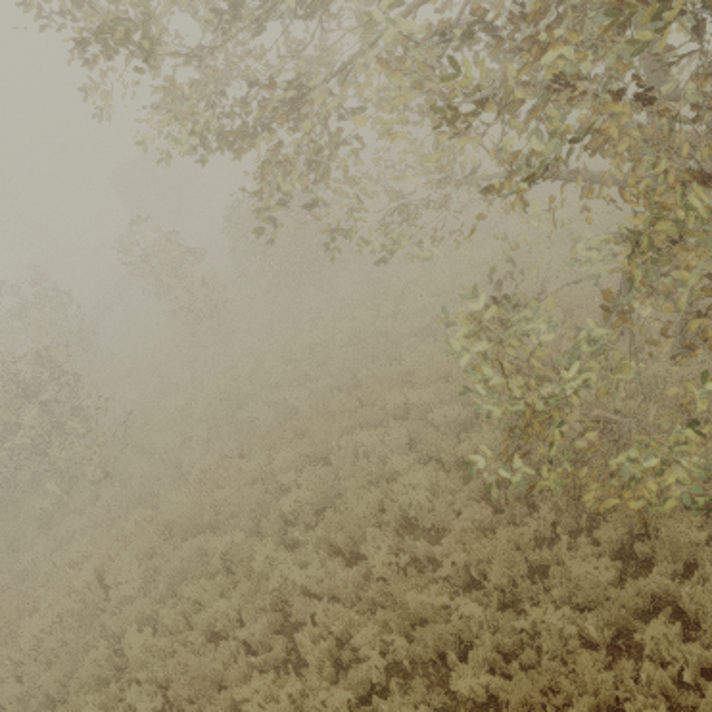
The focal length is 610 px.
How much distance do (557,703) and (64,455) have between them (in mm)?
11869

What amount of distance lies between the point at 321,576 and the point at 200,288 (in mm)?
13411

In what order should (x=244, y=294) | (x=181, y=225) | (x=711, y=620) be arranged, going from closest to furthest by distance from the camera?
(x=711, y=620)
(x=244, y=294)
(x=181, y=225)

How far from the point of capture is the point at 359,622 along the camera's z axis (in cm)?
777

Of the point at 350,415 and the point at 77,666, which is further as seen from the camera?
the point at 350,415

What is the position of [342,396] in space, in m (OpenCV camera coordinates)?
(-0.30, 0.88, 12.60)

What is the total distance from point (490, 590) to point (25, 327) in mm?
19424

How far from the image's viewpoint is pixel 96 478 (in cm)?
1399

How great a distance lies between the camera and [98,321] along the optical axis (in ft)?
92.4

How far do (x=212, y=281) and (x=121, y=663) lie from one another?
43.0 feet

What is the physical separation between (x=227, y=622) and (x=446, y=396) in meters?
5.43

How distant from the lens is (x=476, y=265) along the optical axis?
53.4 feet

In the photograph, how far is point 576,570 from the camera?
6.81m

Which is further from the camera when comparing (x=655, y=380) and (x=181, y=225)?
(x=181, y=225)

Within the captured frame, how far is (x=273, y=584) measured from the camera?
8653mm

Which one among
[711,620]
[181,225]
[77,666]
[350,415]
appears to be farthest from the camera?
[181,225]

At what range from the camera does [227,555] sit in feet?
31.9

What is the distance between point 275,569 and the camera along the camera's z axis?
364 inches

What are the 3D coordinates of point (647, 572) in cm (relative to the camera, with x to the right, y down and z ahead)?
(309, 233, 642)

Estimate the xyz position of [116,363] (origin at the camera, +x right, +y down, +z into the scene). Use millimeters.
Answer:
(-8581, 348, 21675)

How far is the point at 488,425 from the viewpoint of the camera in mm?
9646

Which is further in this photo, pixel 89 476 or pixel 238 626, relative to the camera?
pixel 89 476
